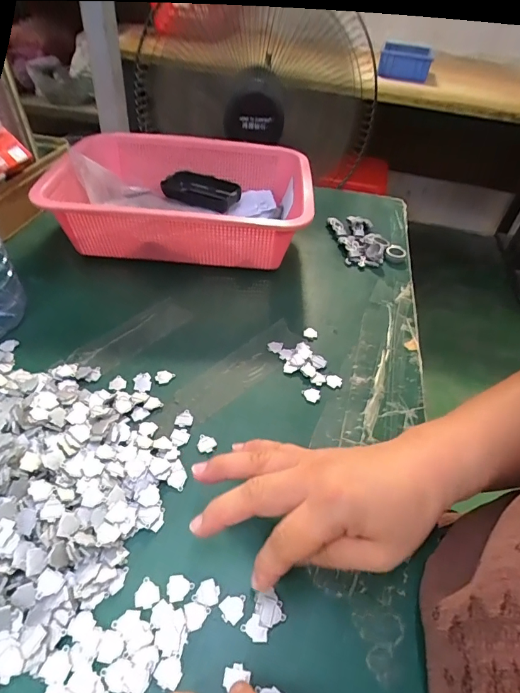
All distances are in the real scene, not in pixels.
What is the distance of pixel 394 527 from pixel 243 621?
10.6 cm

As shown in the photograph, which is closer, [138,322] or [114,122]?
[138,322]

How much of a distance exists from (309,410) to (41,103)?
5.599 ft

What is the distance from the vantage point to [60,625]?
0.227 meters

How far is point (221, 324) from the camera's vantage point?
420 millimetres

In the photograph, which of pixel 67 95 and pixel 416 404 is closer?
pixel 416 404

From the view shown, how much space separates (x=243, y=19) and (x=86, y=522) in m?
1.631

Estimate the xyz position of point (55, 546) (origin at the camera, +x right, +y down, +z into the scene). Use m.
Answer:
(-0.122, 0.119, 0.242)

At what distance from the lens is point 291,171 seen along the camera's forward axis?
53.4 centimetres

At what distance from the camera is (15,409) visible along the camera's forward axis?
289 mm

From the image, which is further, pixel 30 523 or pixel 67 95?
pixel 67 95

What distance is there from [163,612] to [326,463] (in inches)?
5.06

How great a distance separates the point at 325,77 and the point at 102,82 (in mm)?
442

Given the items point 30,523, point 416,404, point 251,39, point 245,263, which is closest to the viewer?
point 30,523

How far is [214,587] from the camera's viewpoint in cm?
24.9

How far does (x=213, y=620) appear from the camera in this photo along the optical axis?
0.237 meters

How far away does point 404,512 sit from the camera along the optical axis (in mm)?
219

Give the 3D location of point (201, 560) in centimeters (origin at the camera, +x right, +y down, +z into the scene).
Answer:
(-3.7, 13.7, 26.0)

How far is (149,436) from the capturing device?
1.046 ft

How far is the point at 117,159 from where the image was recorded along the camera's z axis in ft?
1.835

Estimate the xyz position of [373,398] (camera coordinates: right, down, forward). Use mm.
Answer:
(103, 47, 367)

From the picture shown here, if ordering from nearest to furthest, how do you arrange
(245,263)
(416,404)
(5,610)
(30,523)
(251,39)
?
(5,610) < (30,523) < (416,404) < (245,263) < (251,39)

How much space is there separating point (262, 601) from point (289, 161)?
492mm
